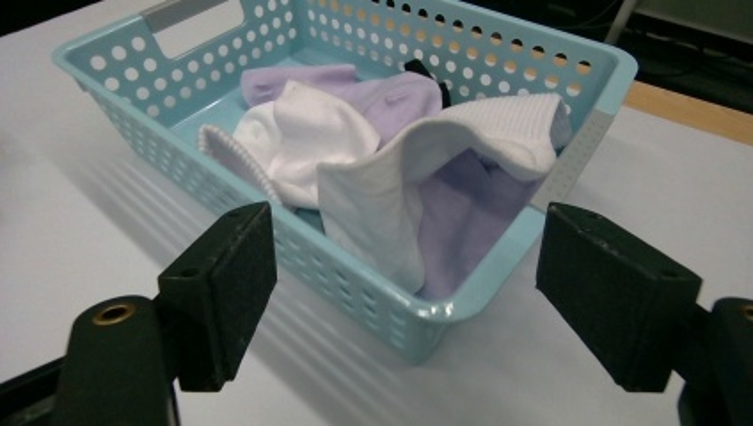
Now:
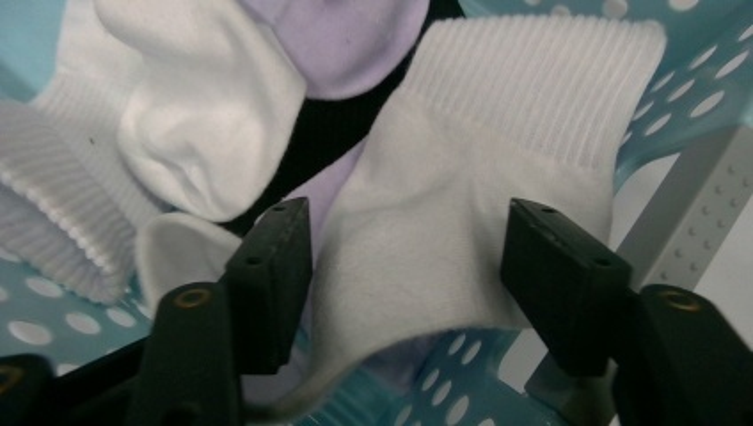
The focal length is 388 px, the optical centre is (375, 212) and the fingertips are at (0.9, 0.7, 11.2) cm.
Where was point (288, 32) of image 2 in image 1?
[368, 118]
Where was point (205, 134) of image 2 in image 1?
[318, 169]
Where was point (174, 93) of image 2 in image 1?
[299, 155]
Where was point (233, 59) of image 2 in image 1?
[341, 127]
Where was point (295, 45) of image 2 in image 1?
[372, 123]
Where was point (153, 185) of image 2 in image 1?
[288, 194]
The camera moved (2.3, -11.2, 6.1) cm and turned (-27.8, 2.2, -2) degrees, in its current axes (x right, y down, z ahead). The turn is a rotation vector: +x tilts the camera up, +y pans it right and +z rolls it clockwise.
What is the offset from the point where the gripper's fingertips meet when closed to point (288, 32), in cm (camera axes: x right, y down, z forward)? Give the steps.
Match in image 1: (368, 118)
Lens distortion: small
Without the rotation = (368, 118) rotated by (27.8, -2.2, 2) degrees = (357, -131)
Disparity in y = -131 - 32 = -163 px
Pixels from centre = -131 - 212 = -343 px
Depth = (focal length × move down - pixels from centre × move ahead) / disparity = (388 × (-11.2) - (-343) × 6.1) / (-163) = (-4345.6 - (-2092.3)) / (-163) = -2253.3 / (-163) = 13.8 cm
Right of the camera = (x - centre x) × depth / focal length = (288 - 375) × 13.8 / 388 = -3.1 cm
Down from the camera = (y - centre y) × depth / focal length = (32 - 212) × 13.8 / 388 = -6.4 cm
From the fingertips = (right, down, depth) - fingertips = (-3.1, -6.4, 13.8) - (0.9, 0.7, 11.2) = (-4.0, -7.1, 2.6) cm
Is that point where the fingertips would close? no
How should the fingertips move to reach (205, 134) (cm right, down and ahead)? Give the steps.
Match in image 1: (318, 169)
Lens distortion: small
Without the rotation = (318, 169) rotated by (27.8, -2.2, 2) degrees = (295, -55)
Disparity in y = -55 - 134 = -189 px
Pixels from centre = -55 - 212 = -267 px
Depth = (focal length × move down - pixels from centre × move ahead) / disparity = (388 × (-11.2) - (-267) × 6.1) / (-189) = (-4345.6 - (-1628.7)) / (-189) = -2716.9 / (-189) = 14.4 cm
Right of the camera = (x - centre x) × depth / focal length = (205 - 375) × 14.4 / 388 = -6.3 cm
Down from the camera = (y - centre y) × depth / focal length = (134 - 212) × 14.4 / 388 = -2.9 cm
From the fingertips = (right, down, depth) - fingertips = (-6.3, -2.9, 14.4) - (0.9, 0.7, 11.2) = (-7.2, -3.6, 3.2) cm
Is that point where the fingertips would close? no
